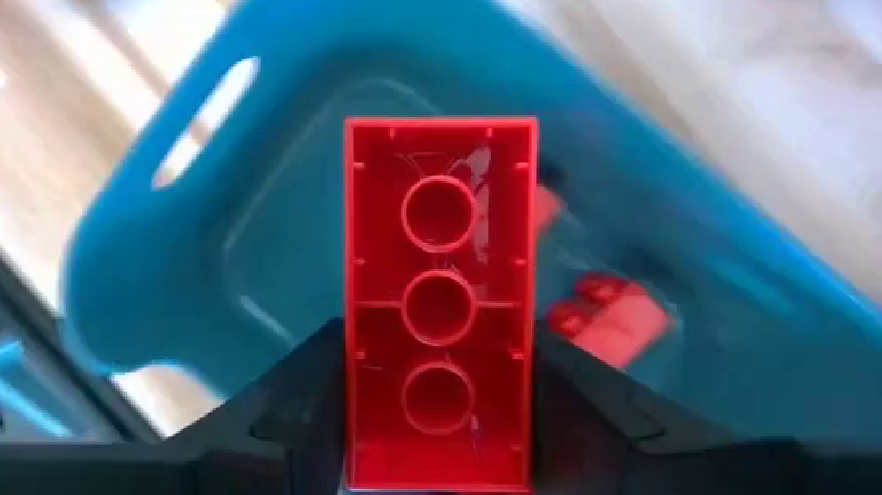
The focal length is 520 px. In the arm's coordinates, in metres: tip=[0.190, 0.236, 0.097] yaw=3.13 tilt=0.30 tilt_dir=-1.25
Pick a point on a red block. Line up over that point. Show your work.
Red block: at (430, 393)
Where the gripper would land: (426, 341)
Gap right in the picture ≈ 0.000 m
Gap up in the picture ≈ -0.005 m
Picture right, in the arm's axes = (cos(yaw), sin(yaw)) = (cos(3.13), sin(3.13)) = (-1.000, 0.012)
Picture up, in the arm's axes = (-sin(yaw), cos(yaw)) = (-0.012, -1.000)
Move = gap right × picture right + gap up × picture up = 0.000 × (-1.000, 0.012) + (-0.005) × (-0.012, -1.000) = (0.000, 0.005) m
Goal = tip + move = (0.190, 0.236) + (0.000, 0.005) = (0.190, 0.241) m
Length of the move = √(0.000² + 0.005²) = 0.005 m
Lined up before the move (within 0.02 m)? 0.005 < 0.02, so yes
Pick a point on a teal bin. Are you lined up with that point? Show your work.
Teal bin: at (206, 273)
Where the gripper would land: (426, 341)
Gap right in the picture ≈ -0.087 m
Gap up in the picture ≈ 0.003 m
Picture right, in the arm's axes = (cos(yaw), sin(yaw)) = (cos(3.13), sin(3.13)) = (-1.000, 0.012)
Picture up, in the arm's axes = (-sin(yaw), cos(yaw)) = (-0.012, -1.000)
Move = gap right × picture right + gap up × picture up = -0.087 × (-1.000, 0.012) + 0.003 × (-0.012, -1.000) = (0.087, -0.004) m
Goal = tip + move = (0.190, 0.236) + (0.087, -0.004) = (0.277, 0.232) m
Length of the move = √(0.087² + (-0.004)²) = 0.087 m
Lined up (within 0.02 m)? 0.087 ≥ 0.02, so no
